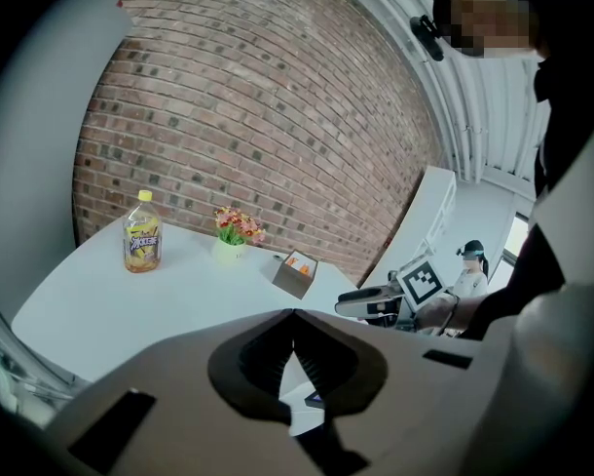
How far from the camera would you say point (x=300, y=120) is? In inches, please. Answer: About 22.4 in
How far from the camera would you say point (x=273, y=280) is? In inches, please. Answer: About 21.7 in
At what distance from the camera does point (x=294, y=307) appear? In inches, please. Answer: About 18.2 in
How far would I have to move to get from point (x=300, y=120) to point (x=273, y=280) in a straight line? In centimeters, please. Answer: About 71.2 cm
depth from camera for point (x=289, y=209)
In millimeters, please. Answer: About 754 mm
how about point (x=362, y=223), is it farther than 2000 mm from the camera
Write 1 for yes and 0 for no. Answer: 0
